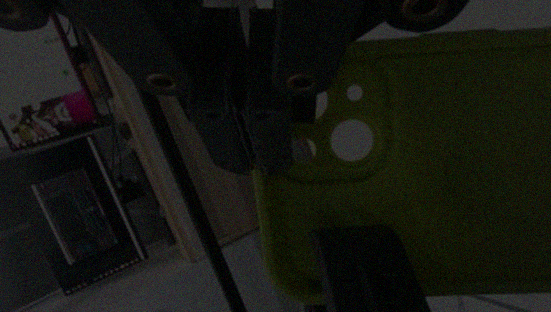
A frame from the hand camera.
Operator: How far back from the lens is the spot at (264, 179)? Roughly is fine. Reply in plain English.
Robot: Measured from the camera, the spot at (264, 179) is 10 centimeters away.
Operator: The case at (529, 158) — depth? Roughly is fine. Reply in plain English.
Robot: From the lens, the case at (529, 158) is about 10 centimeters away.
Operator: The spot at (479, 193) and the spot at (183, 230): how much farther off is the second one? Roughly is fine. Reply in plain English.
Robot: The difference in camera distance, the spot at (183, 230) minus the spot at (479, 193), is 130 centimeters.
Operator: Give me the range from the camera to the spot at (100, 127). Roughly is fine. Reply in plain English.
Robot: The depth of the spot at (100, 127) is 169 centimeters.
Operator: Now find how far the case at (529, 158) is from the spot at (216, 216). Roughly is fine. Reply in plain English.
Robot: The direct distance between the spot at (216, 216) and the case at (529, 158) works out to 145 centimeters.
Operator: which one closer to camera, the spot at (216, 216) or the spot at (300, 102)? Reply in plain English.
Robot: In the comparison between the spot at (216, 216) and the spot at (300, 102), the closer to the camera is the spot at (300, 102).
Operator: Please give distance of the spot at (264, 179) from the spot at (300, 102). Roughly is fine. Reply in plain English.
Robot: Straight-line distance, the spot at (264, 179) to the spot at (300, 102): 3 centimeters.
